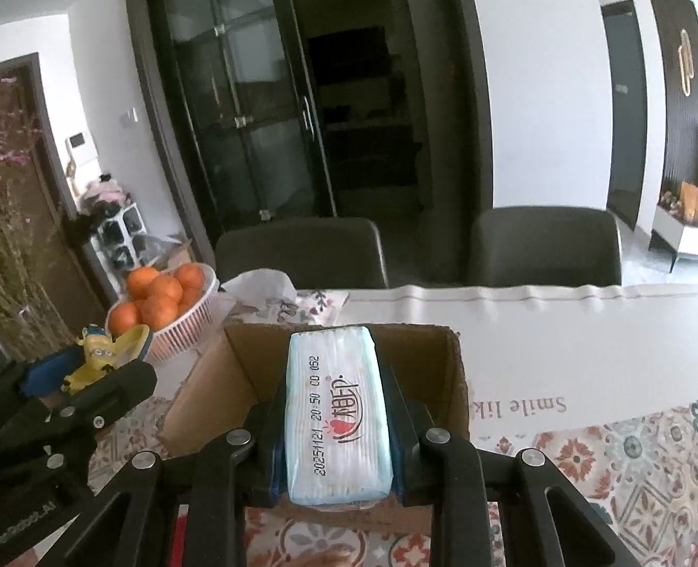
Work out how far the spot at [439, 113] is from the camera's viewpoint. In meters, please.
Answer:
1.280 m
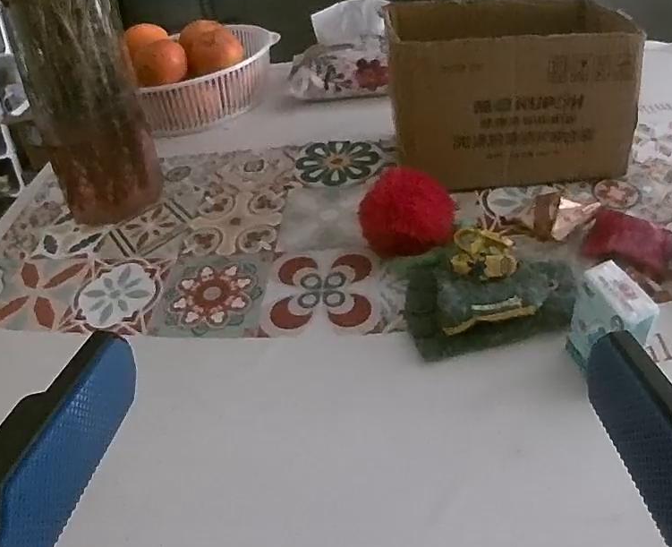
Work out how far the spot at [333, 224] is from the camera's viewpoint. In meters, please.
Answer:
0.504 m
